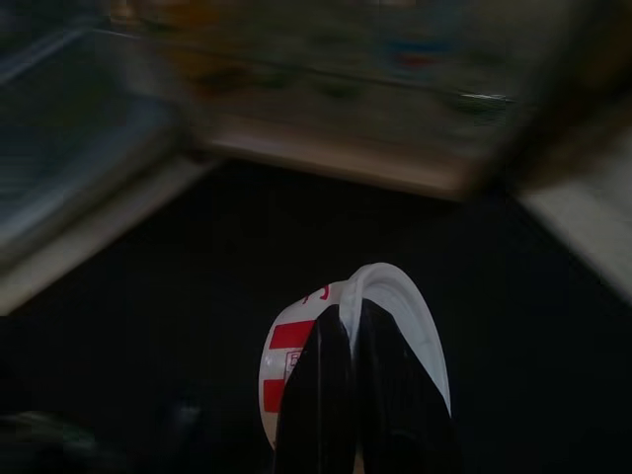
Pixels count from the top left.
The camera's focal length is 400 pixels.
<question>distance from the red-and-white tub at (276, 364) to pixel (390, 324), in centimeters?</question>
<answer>5.1 cm</answer>
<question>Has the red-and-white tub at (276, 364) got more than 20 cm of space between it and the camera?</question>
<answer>No</answer>
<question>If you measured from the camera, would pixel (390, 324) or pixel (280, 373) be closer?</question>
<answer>Pixel (390, 324)</answer>
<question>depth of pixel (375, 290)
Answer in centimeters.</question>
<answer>13.8 cm</answer>
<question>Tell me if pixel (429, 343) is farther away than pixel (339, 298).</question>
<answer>Yes</answer>
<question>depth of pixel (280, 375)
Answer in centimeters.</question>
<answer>12.2 cm</answer>
